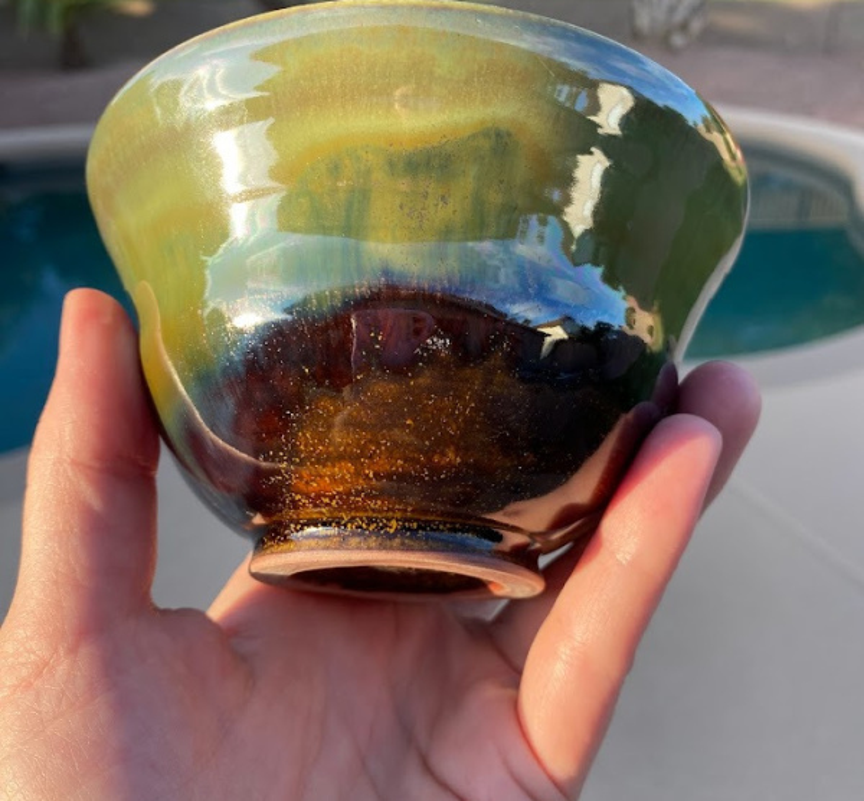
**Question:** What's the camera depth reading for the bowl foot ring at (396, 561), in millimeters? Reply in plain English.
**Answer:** Its depth is about 257 mm.

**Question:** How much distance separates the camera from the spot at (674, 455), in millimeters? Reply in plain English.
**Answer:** Roughly 268 mm from the viewpoint.

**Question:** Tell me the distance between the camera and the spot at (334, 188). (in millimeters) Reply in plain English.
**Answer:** That's 242 mm.

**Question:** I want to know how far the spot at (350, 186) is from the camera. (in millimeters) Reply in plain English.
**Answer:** Close to 242 mm.

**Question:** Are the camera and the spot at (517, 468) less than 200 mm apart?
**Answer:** no

